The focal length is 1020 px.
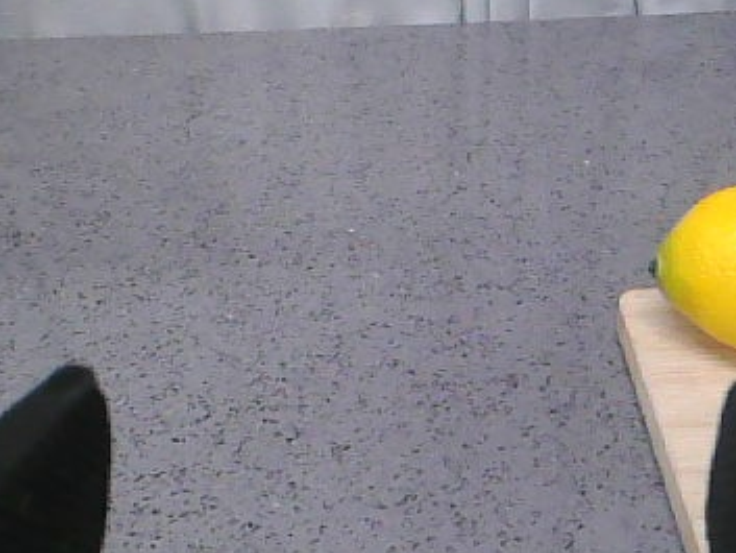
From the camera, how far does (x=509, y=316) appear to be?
45.8 centimetres

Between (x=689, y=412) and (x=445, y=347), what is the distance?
0.355 feet

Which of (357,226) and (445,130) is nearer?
(357,226)

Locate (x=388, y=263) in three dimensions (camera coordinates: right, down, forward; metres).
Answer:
(0.010, -0.006, 0.494)

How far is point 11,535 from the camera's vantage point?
9.2cm

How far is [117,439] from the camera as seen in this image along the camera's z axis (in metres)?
0.418

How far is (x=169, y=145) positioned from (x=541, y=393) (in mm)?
286

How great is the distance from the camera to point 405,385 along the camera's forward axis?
429mm

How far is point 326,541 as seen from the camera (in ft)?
1.221

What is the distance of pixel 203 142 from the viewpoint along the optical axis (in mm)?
597

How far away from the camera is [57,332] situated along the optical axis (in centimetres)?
47.1

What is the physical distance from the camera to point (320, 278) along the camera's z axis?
48.9 cm

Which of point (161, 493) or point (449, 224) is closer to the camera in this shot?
point (161, 493)

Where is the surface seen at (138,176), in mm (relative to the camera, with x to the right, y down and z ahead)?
(-126, -56, 572)

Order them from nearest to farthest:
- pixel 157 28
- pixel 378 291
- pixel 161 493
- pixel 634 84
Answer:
pixel 161 493
pixel 378 291
pixel 634 84
pixel 157 28

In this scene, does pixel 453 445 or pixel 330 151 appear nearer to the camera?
pixel 453 445

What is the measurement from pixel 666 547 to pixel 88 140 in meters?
0.401

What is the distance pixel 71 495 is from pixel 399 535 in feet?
0.912

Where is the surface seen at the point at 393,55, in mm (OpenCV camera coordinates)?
(16, -148, 678)

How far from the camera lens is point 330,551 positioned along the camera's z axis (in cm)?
36.8

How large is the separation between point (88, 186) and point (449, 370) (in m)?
0.246

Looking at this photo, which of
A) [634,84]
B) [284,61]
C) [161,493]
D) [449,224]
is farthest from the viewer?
[284,61]

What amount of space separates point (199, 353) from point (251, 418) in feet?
0.156
